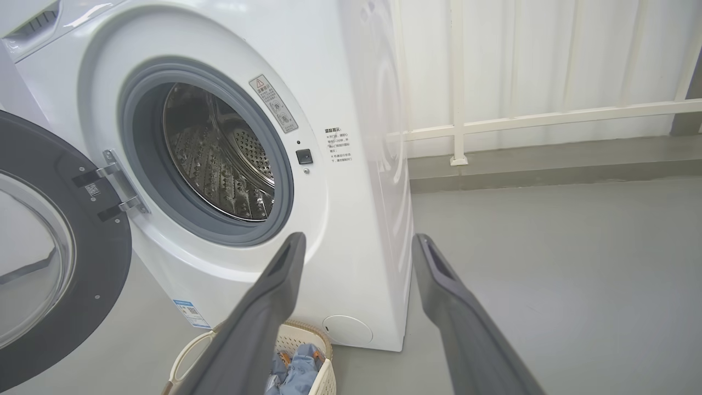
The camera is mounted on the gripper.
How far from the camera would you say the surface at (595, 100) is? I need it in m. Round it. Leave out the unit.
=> 0.91
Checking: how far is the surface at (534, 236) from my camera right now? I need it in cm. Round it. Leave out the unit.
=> 77
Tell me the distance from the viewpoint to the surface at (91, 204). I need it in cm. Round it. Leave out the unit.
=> 45
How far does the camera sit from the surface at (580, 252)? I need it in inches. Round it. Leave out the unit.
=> 27
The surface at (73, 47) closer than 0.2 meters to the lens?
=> No
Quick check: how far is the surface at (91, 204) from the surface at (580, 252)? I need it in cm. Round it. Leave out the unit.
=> 107
